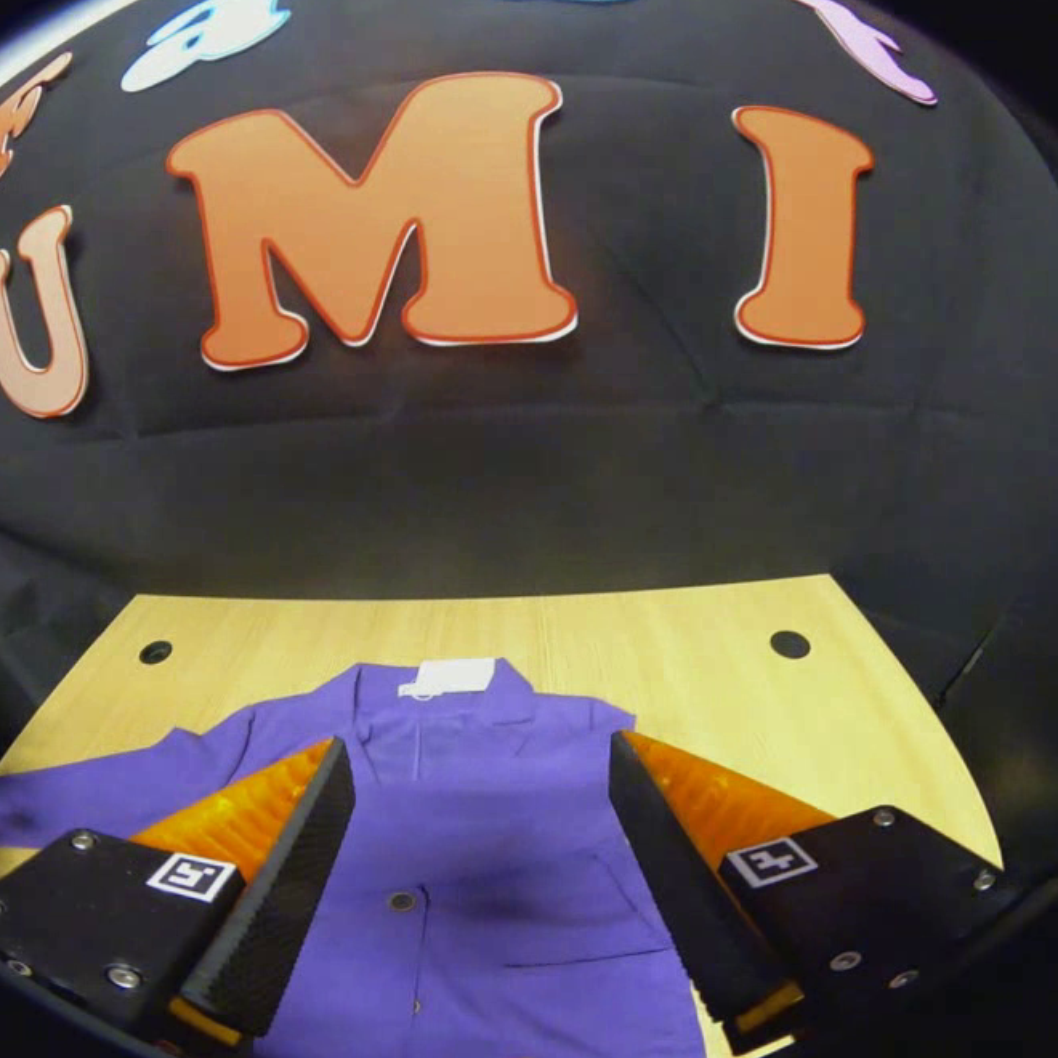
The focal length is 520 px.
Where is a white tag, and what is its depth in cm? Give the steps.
Position in the image: (446, 677)
Edge pixels: (410, 681), (494, 673)
Size in pixels = √((494 − 410)² + (681 − 673)²) = 84 px
True size ≈ 9.1 cm
Depth = focal length × true size / size in pixels = 520 × 9.1 / 84 = 56.3 cm
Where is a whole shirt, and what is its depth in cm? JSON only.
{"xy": [475, 835], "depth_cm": 34.5}
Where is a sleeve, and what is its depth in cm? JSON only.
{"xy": [122, 787], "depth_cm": 37.3}
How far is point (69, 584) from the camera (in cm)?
70.4
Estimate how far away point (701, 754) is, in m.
0.411
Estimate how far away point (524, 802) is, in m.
0.376
